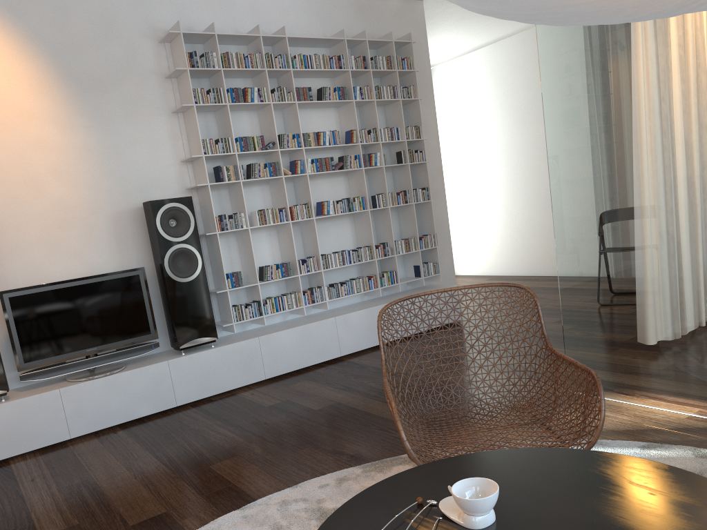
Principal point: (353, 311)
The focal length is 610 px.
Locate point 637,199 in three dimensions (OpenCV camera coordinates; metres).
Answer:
(1.25, -0.49, 2.68)

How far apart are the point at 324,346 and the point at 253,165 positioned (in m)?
1.40

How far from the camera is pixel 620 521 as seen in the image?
1.11 meters

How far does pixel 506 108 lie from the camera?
7.17 meters

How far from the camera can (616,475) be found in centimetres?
128

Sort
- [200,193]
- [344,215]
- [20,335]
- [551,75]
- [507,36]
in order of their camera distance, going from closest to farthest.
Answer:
[551,75], [20,335], [200,193], [344,215], [507,36]

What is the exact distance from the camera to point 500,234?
25.1 feet

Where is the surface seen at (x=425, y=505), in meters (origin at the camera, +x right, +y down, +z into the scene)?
(0.15, 0.41, 1.28)

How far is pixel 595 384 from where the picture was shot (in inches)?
80.6

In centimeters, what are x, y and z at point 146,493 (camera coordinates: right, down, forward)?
(-92, 81, 271)

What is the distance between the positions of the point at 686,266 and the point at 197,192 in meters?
3.09

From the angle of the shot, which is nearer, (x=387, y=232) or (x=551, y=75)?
(x=551, y=75)

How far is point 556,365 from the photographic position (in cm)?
239

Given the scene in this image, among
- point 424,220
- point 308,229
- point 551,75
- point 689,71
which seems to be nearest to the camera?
point 689,71

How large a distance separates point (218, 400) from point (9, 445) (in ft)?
3.95

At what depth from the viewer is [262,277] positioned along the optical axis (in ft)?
14.4

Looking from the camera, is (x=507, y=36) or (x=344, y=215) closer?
(x=344, y=215)

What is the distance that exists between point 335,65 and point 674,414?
3372 millimetres

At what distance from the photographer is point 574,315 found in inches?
121

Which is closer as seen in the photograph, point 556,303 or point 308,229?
point 308,229

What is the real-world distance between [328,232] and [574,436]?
10.4ft

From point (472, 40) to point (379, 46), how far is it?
2481mm

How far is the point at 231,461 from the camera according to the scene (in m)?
2.93
